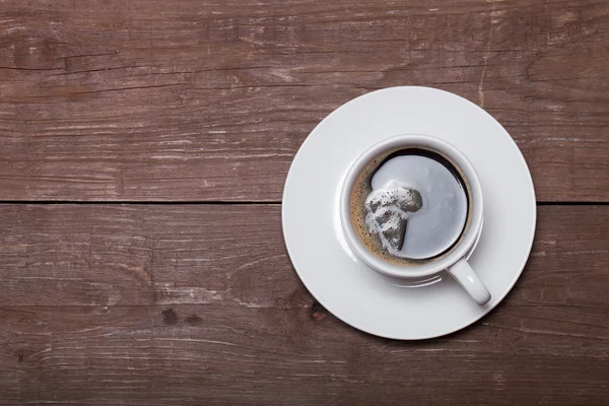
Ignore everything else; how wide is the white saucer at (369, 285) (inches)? roughly 5.8in
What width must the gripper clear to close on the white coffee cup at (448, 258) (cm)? roughly 7.9cm
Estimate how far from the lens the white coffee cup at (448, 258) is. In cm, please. roughly 60.8cm
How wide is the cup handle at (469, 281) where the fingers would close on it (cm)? roughly 1.0cm
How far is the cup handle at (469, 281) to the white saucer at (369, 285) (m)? roughly 0.065m
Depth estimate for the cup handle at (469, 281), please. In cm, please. roughly 59.9cm
